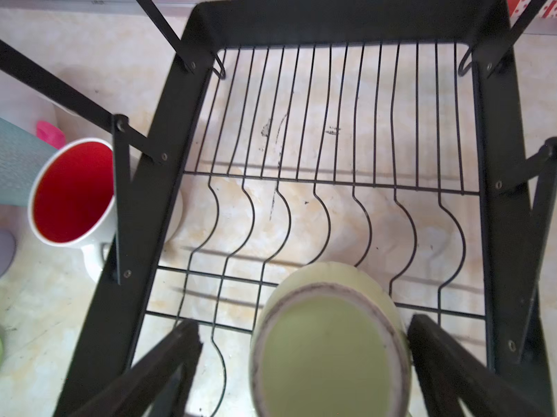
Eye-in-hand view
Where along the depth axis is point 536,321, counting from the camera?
121 millimeters, roughly.
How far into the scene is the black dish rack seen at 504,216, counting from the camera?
152 millimeters.
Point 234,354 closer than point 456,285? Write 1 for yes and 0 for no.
0
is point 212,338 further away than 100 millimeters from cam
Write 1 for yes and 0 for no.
1
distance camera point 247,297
That's 226 millimeters.
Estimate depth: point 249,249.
That's 236 millimeters.
